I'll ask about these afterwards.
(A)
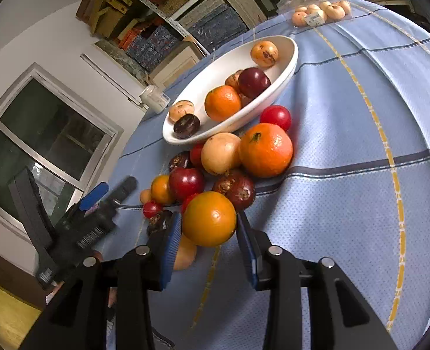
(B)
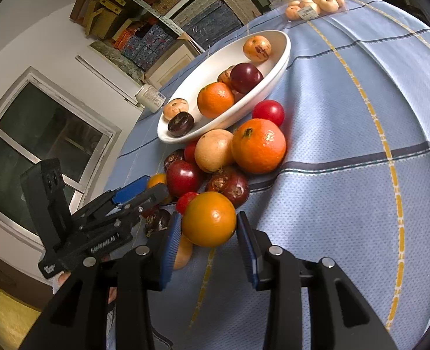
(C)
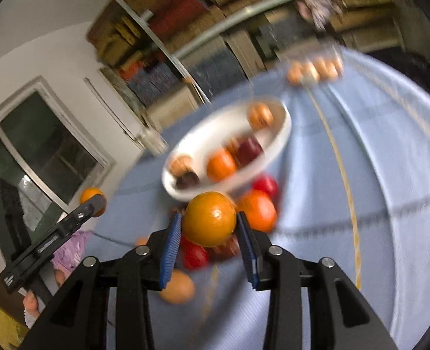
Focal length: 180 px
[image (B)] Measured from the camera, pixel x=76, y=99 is 41.6 inches away.
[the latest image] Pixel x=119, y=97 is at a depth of 57.6 inches.
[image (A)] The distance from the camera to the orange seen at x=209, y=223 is 4.1 inches.
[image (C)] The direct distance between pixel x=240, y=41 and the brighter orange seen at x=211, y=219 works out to 54.8 inches.
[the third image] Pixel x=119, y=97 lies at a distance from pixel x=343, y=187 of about 73.1 inches.
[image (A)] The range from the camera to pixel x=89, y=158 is 47.5 inches.
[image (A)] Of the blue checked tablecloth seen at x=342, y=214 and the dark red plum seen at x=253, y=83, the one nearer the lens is the blue checked tablecloth.
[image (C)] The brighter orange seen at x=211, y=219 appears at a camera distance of 4.2 inches.
